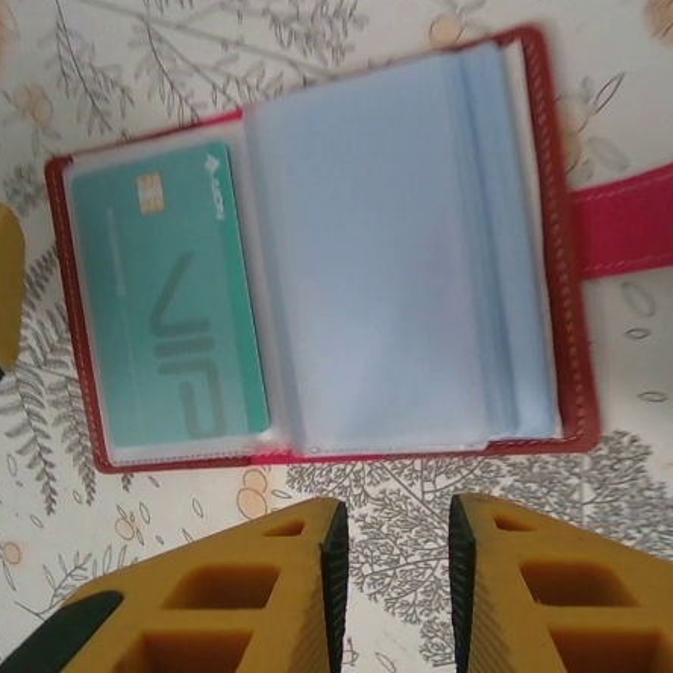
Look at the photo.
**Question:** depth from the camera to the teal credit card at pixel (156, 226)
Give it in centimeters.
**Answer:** 17.9

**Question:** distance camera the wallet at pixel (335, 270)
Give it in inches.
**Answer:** 6.3

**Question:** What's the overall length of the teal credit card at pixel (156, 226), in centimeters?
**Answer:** 8.7

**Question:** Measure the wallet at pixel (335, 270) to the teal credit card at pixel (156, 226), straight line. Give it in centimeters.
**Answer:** 6.1

